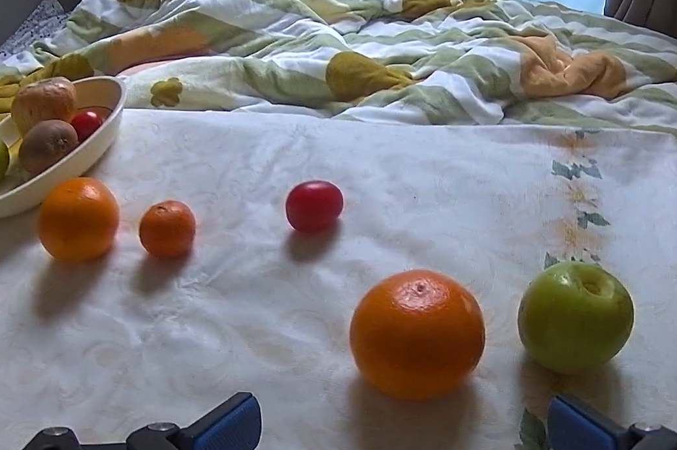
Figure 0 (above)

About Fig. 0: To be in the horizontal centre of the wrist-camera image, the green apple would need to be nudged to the left.
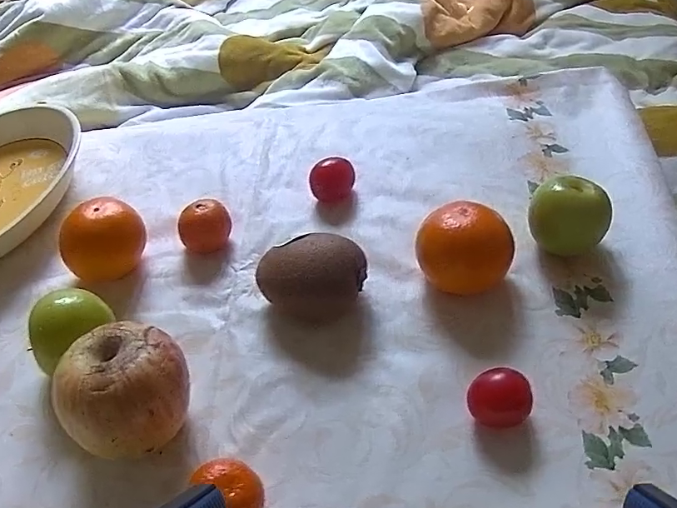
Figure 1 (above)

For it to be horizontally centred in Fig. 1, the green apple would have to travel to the left.
